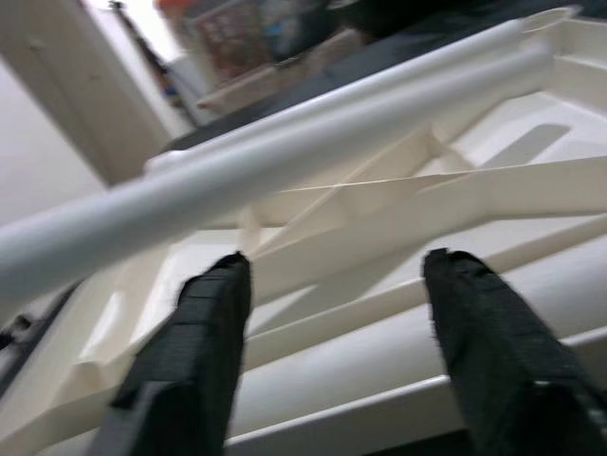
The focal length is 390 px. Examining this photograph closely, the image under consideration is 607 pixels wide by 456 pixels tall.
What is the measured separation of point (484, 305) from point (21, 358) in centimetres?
39.4

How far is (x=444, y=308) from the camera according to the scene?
0.284 feet

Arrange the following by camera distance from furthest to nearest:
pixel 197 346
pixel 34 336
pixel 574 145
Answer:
pixel 34 336
pixel 574 145
pixel 197 346

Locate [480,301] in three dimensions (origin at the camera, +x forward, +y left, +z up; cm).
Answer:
(7.5, -3.3, -1.4)

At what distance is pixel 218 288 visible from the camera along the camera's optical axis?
83mm

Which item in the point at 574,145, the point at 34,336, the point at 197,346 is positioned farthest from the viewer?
the point at 34,336

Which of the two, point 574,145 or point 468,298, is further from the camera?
point 574,145

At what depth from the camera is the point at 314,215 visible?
24.8 cm

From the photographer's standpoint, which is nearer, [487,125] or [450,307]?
[450,307]

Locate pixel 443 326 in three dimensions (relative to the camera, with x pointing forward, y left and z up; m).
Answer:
(0.087, -0.030, -0.022)

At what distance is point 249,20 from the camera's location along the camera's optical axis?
1.041 m

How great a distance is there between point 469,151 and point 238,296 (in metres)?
0.250

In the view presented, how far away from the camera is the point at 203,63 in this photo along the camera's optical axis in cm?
110.4

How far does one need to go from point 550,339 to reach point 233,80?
1.166 metres

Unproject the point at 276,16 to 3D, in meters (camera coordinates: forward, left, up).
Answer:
(1.032, 0.080, 0.553)

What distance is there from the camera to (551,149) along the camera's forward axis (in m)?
0.254

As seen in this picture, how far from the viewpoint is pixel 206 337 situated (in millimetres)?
67

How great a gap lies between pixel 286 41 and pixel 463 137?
34.57 inches

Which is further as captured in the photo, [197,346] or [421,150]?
[421,150]

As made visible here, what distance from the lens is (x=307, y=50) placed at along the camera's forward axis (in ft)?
3.484

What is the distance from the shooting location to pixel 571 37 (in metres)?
0.328

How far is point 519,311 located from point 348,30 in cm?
112.9

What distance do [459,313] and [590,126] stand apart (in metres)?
0.251
